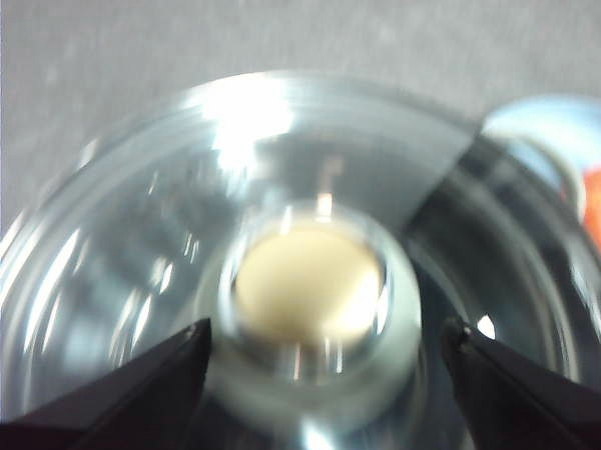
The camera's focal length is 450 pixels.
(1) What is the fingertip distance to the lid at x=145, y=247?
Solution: 0.112 m
